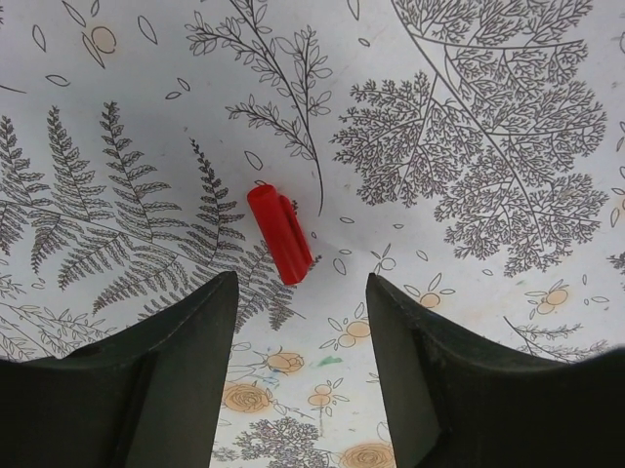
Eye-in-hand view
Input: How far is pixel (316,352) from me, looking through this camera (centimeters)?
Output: Around 19.8 cm
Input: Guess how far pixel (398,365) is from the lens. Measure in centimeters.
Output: Around 10.3 cm
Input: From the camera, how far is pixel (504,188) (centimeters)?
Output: Around 14.8 cm
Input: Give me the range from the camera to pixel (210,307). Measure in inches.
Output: Around 4.5 in
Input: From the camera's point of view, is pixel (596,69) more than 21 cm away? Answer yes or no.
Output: No
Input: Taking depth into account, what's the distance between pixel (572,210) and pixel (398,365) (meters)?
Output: Around 0.108 m
